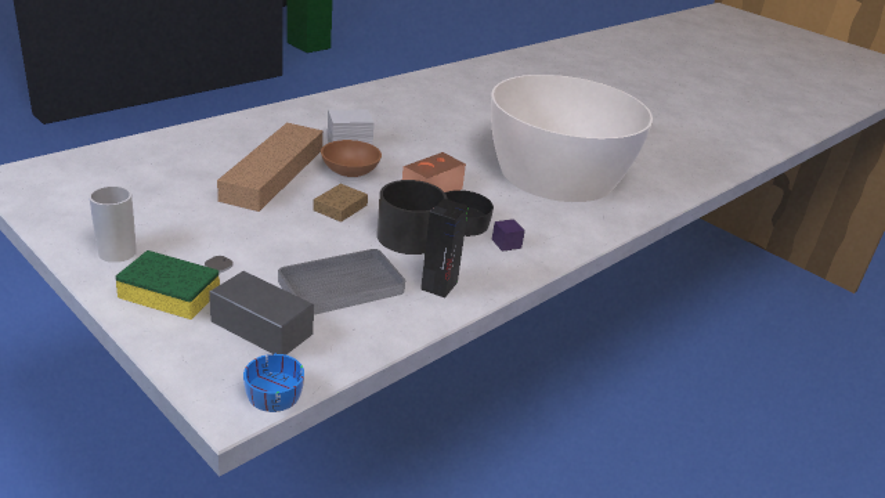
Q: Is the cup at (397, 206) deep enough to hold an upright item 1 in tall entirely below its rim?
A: yes
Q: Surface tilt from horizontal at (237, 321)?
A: 90 deg
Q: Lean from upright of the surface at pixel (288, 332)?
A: 1 deg
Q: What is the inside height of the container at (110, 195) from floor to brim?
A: 3 in
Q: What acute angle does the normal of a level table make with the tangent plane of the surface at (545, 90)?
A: 8 deg
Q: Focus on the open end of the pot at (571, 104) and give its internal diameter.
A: 9 in
